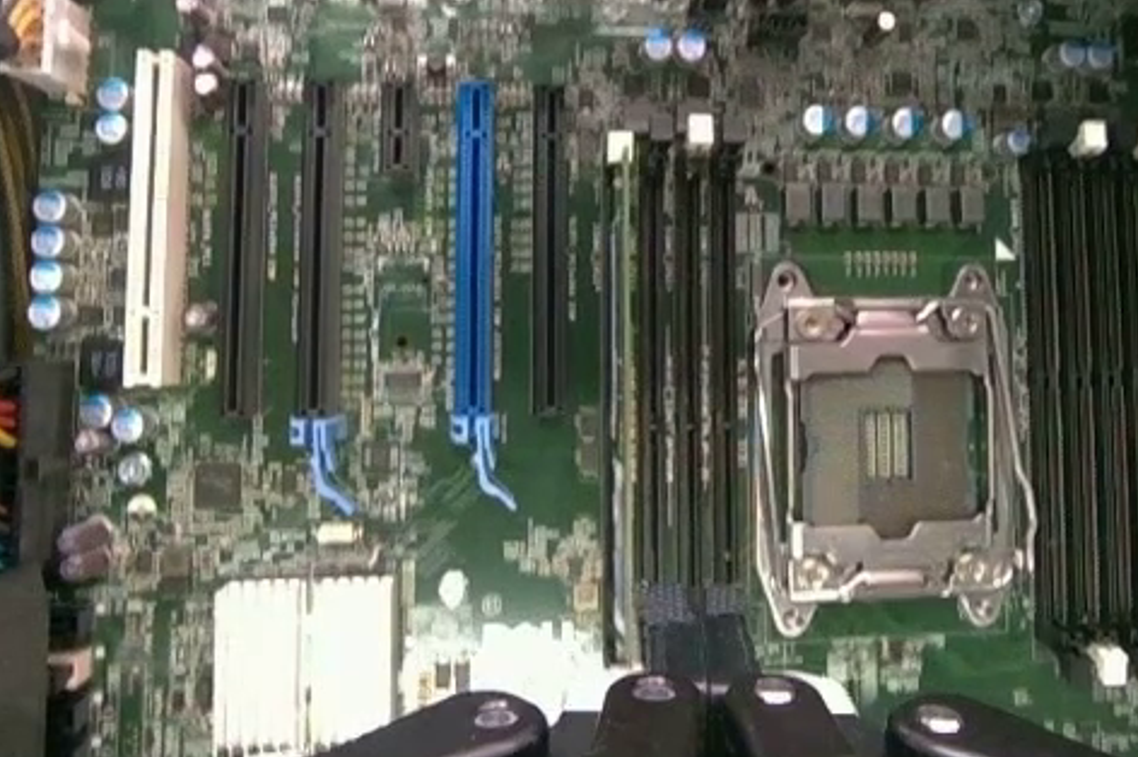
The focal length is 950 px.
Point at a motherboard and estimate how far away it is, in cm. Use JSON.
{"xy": [507, 309], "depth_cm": 26.2}
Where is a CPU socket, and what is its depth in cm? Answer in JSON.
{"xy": [893, 490], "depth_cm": 26.8}
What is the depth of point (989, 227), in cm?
28.1
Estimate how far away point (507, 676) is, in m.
0.254
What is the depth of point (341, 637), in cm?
24.4
